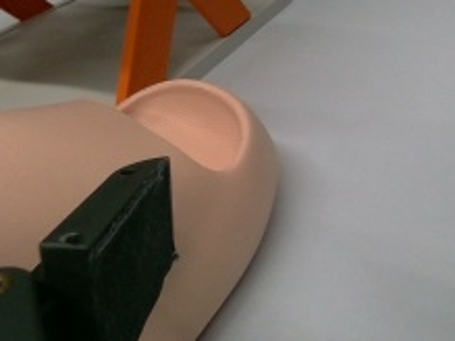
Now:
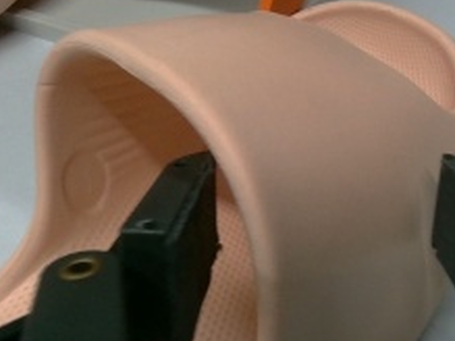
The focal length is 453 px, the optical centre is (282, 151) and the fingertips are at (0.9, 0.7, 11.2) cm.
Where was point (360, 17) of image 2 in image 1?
[180, 94]
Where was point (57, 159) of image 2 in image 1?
out of view
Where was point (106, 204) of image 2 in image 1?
out of view
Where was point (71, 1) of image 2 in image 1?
out of view
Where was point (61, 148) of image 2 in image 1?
out of view
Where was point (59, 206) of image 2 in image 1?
out of view
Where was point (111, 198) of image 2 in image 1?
out of view
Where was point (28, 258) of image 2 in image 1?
out of view
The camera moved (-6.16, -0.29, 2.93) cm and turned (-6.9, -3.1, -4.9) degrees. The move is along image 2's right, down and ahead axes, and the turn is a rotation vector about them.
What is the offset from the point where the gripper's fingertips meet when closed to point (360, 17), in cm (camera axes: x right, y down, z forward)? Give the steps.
In image 1: (180, 94)
Lens distortion: small
Corrected for the turn = (180, 94) rotated by (6.9, 3.1, 4.9) degrees = (211, 31)
Disparity in x = 211 - 360 = -149 px
Pixels from centre = 211 - 282 = -71 px
Depth = (focal length × move right - pixels from centre × move ahead) / disparity = (453 × (-6.16) - (-71) × 2.93) / (-149) = (-2790.48 - (-208.03)) / (-149) = -2582.45 / (-149) = 17.3 cm
Right of the camera = (x - centre x) × depth / focal length = (360 - 282) × 17.3 / 453 = 3.0 cm
Down from the camera = (y - centre y) × depth / focal length = (17 - 151) × 17.3 / 453 = -5.1 cm
From the fingertips = (right, down, depth) - fingertips = (3.0, -5.1, 17.3) - (0.9, 0.7, 11.2) = (2.1, -5.8, 6.1) cm
Would the fingertips close on that exact spot? no
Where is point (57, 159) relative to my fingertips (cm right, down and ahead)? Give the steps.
In image 1: out of view, so can't triangulate
Estimated depth ≈ 11.8 cm
Right of the camera = (x - centre x) × depth / focal length = (57 - 282) × 11.8 / 453 = -5.9 cm
Down from the camera = (y - centre y) × depth / focal length = (159 - 151) × 11.8 / 453 = 0.2 cm
From the fingertips = (right, down, depth) - fingertips = (-5.9, 0.2, 11.8) - (0.9, 0.7, 11.2) = (-6.8, -0.5, 0.6) cm
Would the fingertips close on that exact spot? no
